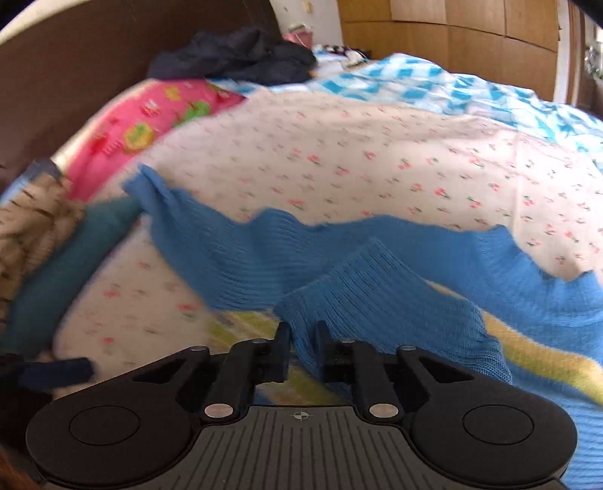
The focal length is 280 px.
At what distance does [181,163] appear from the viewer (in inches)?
15.35

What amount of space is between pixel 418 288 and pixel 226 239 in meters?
0.159

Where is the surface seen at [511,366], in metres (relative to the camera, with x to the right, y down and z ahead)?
(0.125, 0.063, 0.125)

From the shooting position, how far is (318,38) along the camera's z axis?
4.929 ft

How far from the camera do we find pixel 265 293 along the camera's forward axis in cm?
19.0

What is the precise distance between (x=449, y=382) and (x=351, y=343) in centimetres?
3.7

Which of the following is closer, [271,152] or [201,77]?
[271,152]

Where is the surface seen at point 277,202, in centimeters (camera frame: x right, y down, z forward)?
(-2.5, -6.0, 28.3)

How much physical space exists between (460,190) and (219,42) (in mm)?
697

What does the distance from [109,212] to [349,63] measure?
0.991m

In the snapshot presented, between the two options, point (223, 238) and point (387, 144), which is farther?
point (387, 144)

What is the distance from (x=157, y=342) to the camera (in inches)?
7.19

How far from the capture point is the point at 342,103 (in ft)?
1.610

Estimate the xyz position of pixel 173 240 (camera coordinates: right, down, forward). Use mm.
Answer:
(-120, -20, 244)

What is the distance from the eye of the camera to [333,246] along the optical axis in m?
0.213

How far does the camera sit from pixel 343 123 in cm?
41.8

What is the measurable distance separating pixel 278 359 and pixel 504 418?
0.072 meters

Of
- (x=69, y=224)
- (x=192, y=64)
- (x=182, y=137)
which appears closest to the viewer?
(x=69, y=224)

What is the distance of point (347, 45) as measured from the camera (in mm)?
1717

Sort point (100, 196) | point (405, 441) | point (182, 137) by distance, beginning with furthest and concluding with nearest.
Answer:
1. point (182, 137)
2. point (100, 196)
3. point (405, 441)

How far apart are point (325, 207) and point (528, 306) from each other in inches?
7.85

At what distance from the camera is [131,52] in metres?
0.570
